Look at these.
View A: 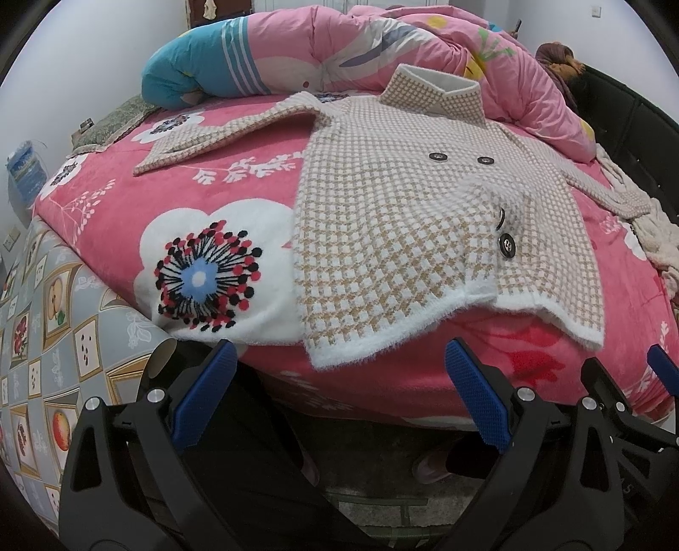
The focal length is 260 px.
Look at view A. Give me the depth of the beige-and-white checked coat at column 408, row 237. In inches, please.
8.4 inches.
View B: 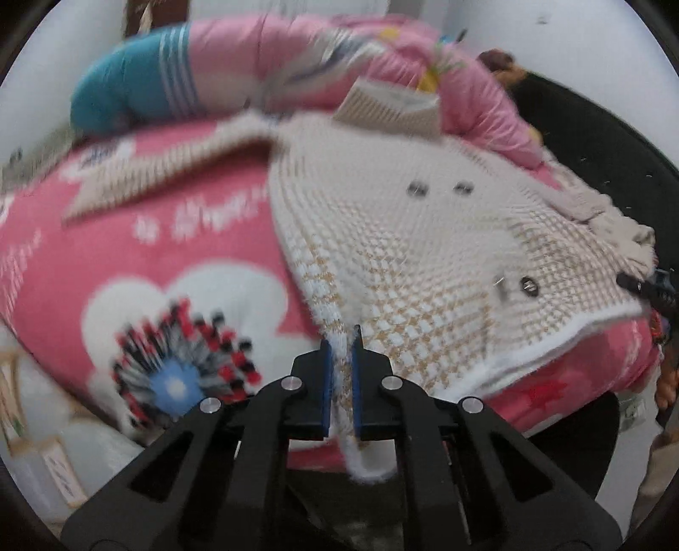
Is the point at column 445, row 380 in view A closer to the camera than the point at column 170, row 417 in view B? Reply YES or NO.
NO.
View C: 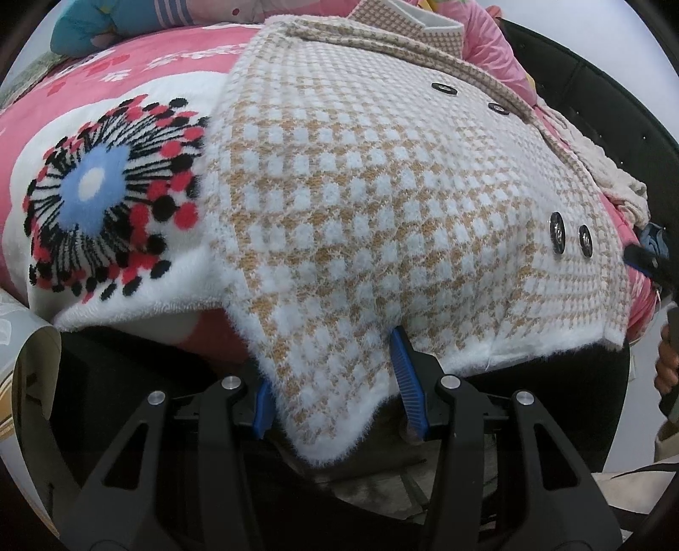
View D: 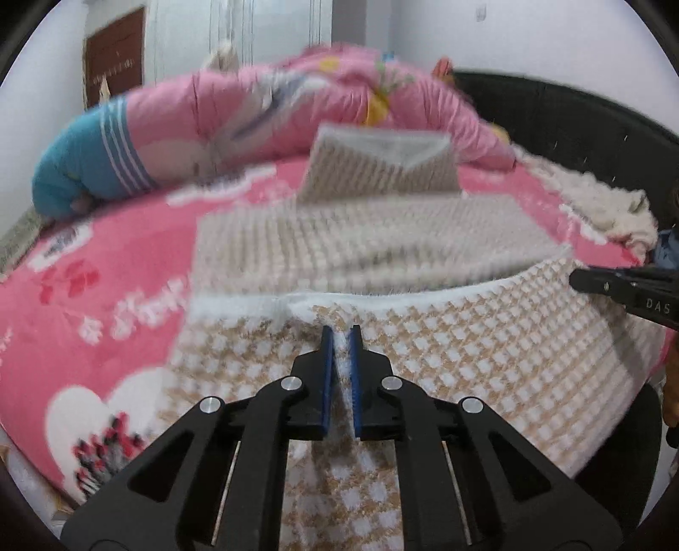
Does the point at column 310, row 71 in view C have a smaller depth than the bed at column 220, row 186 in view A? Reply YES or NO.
YES.
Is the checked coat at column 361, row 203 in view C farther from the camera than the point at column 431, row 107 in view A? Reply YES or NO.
NO.
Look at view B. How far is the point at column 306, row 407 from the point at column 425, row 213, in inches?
10.1 inches.
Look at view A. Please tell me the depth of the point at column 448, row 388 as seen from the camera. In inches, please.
8.1 inches.
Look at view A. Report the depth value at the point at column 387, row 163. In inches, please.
12.2 inches.
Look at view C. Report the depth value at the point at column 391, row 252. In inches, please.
4.1 inches.
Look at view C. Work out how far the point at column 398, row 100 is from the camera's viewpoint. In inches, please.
5.8 inches.
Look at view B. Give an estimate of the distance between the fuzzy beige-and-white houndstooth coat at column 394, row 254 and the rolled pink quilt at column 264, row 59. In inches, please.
22.9 inches.
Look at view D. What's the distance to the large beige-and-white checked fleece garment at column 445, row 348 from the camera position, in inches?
5.0 inches.
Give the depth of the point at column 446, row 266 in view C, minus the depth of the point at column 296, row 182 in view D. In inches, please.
-14.0 inches.
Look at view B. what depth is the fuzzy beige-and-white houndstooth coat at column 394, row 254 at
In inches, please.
8.5 inches.
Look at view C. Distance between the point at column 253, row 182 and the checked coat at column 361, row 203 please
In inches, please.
1.7 inches.
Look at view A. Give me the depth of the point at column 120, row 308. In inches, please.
8.4 inches.
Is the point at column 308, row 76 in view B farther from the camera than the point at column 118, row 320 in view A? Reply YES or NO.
YES.
